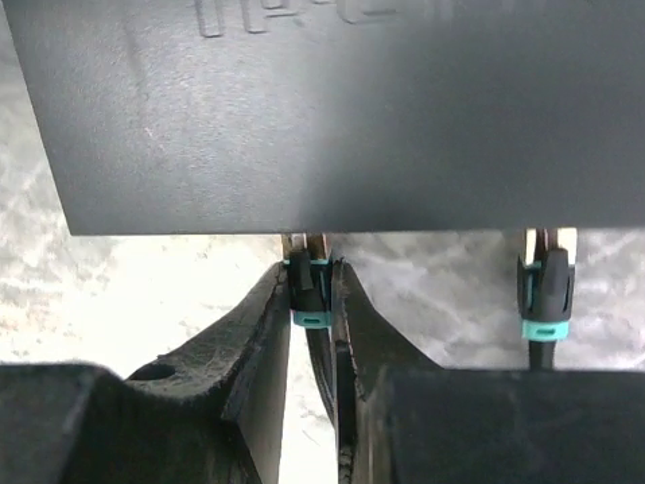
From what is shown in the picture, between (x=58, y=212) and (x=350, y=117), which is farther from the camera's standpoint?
(x=58, y=212)

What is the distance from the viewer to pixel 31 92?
0.389 feet

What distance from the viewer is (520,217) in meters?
0.117

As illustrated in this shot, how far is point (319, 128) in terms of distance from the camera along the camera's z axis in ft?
0.373

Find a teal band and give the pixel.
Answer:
[313, 320]

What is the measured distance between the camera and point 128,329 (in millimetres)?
177

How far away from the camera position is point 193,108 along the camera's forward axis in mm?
115

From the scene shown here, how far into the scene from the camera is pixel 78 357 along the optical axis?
0.186 metres

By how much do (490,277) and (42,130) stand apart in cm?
11.8

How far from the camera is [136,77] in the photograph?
11.4 cm

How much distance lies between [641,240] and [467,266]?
4.4 cm

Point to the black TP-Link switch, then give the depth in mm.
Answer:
(375, 65), 107 mm

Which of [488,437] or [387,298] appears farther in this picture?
[387,298]

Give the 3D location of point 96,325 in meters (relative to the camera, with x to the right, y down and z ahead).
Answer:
(-0.075, 0.028, 0.178)

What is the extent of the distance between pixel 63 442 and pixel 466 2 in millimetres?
99

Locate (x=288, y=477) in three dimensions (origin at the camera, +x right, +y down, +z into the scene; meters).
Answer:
(-0.012, 0.084, 0.193)

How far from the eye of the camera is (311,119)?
11.3 centimetres

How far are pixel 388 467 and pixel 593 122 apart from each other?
9.7 cm
